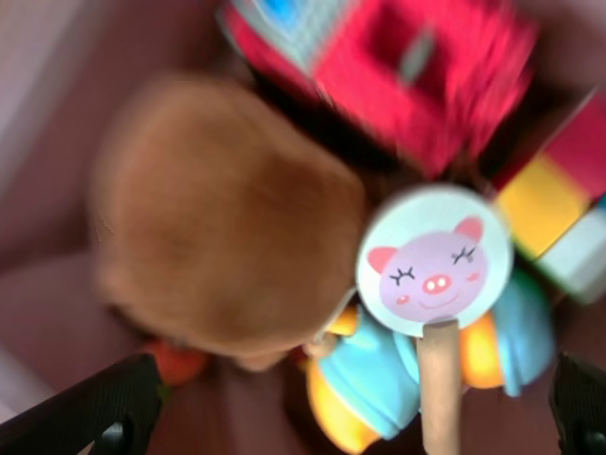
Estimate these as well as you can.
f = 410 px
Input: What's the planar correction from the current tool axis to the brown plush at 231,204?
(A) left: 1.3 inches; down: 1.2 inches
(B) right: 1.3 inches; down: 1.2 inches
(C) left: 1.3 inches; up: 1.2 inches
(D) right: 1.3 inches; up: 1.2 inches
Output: (C)
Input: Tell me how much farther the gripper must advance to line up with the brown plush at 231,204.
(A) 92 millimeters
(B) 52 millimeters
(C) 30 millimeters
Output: (C)
